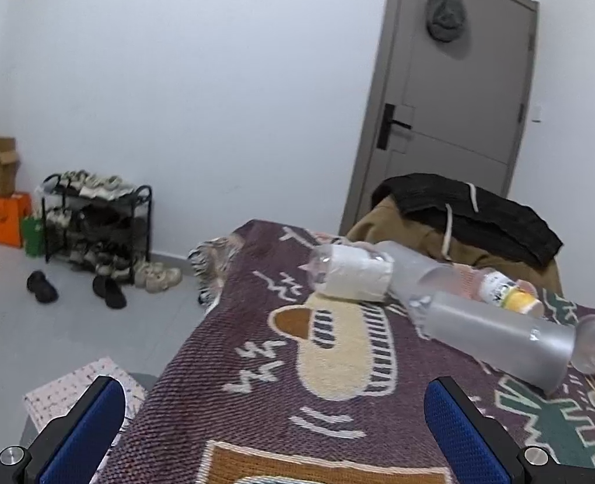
The estimated depth of the surface at x=295, y=126 from the camera is 1748 mm.
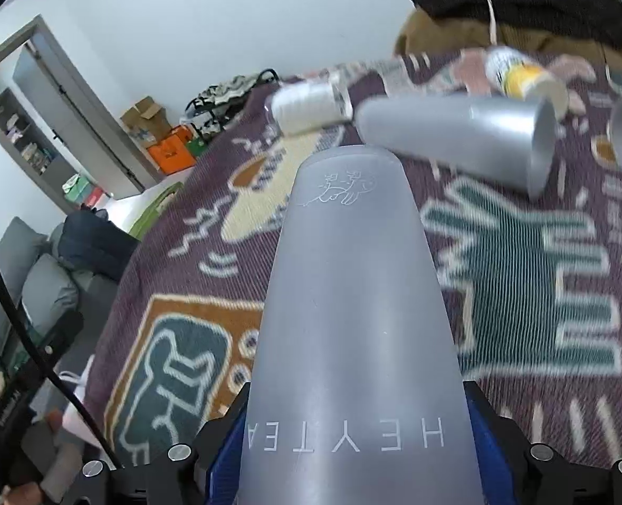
The estimated depth of the surface at x=393, y=384 from the camera is 79 mm.
